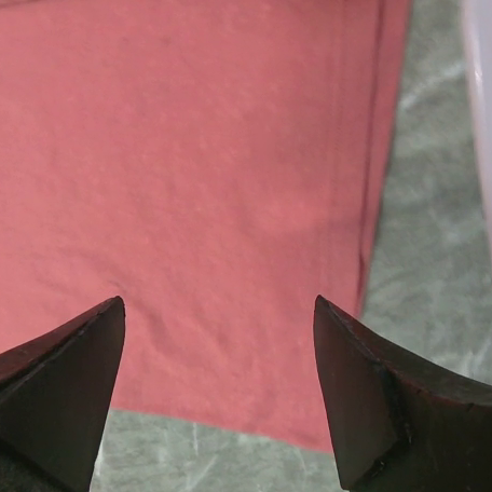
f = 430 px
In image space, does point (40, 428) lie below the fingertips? Yes.
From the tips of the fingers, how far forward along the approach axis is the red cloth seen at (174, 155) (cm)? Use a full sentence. The fingertips would draw even with the red cloth seen at (174, 155) after a forward move of 12 cm.
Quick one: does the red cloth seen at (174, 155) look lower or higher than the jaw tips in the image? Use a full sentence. In the image, the red cloth seen at (174, 155) appears higher than the jaw tips.
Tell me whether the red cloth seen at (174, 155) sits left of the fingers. Yes.
